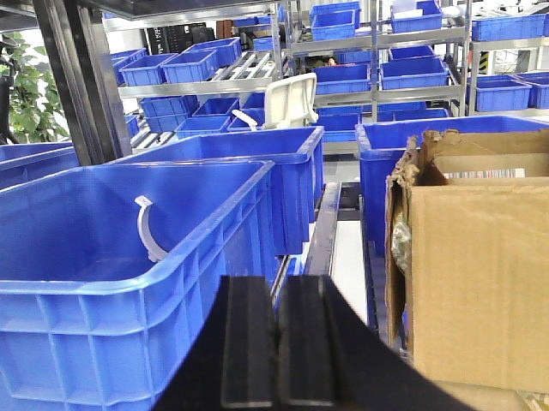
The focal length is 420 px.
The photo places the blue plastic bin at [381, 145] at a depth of 99.7 cm.
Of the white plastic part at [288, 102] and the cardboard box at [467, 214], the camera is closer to the cardboard box.
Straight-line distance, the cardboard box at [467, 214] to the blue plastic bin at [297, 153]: 35.5 cm.
